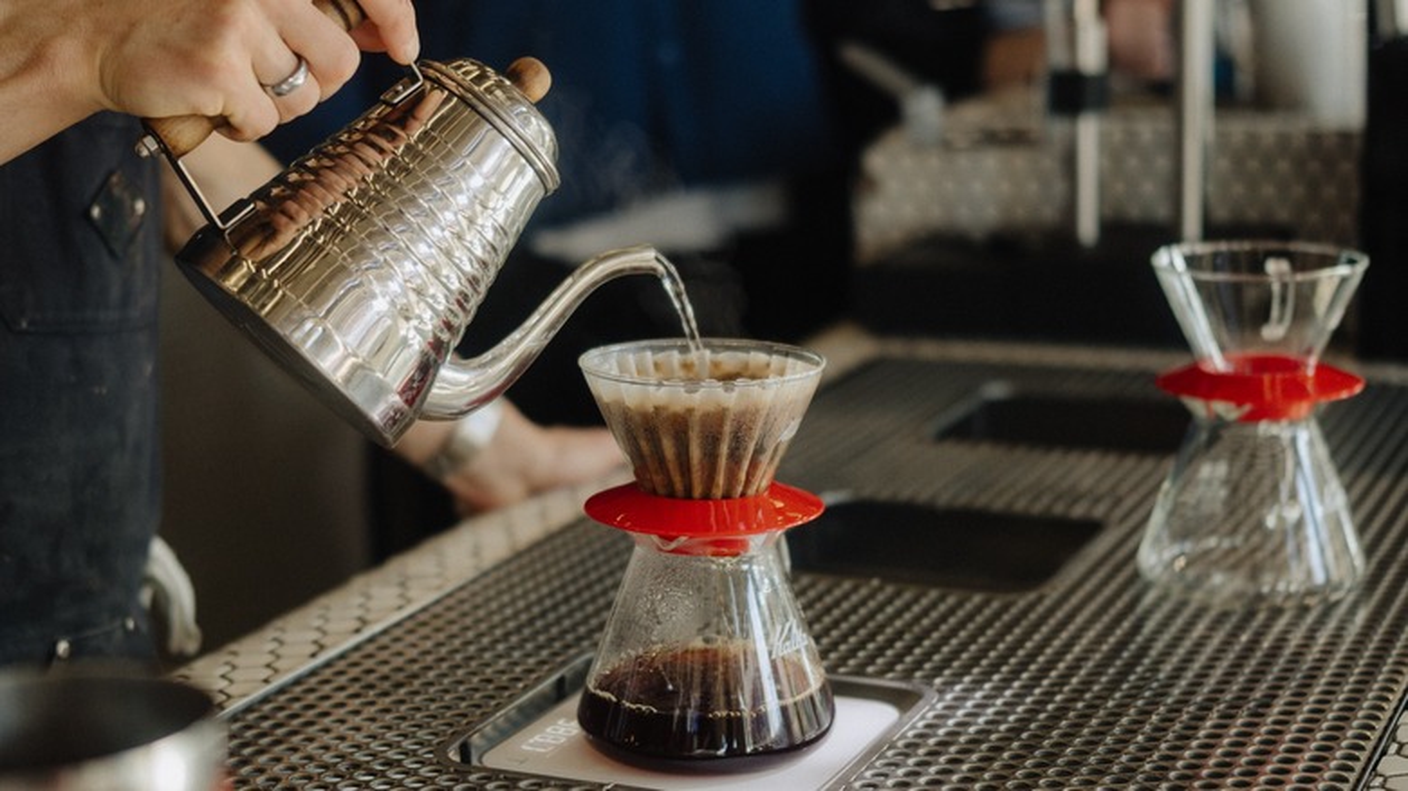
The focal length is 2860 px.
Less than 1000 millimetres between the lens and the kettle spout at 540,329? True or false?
false
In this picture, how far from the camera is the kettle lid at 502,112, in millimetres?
about 1328 millimetres
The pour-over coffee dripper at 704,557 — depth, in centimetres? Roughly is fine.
about 136 centimetres
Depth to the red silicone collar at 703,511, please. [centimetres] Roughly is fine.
about 134 centimetres
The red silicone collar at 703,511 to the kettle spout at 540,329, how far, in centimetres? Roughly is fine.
about 12 centimetres
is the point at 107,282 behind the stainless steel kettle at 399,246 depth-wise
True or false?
true
